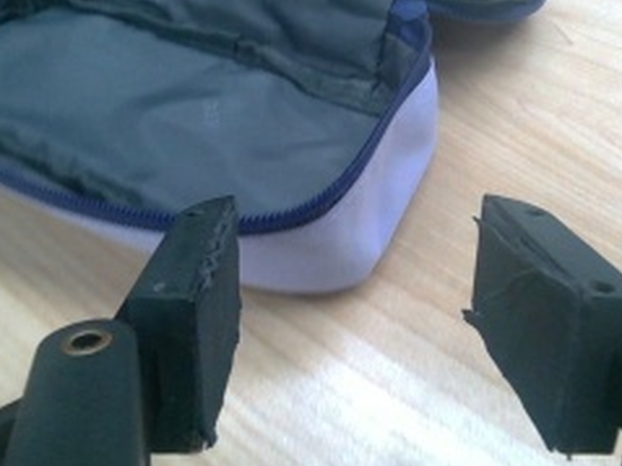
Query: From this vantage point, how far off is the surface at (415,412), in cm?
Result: 15.5 cm
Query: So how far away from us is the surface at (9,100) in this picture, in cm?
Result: 22.3 cm
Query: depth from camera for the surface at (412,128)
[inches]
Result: 7.0 in
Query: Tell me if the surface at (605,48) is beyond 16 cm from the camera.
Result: yep
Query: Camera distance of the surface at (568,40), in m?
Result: 0.250 m
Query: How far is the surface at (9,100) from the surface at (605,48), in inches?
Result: 10.0 in
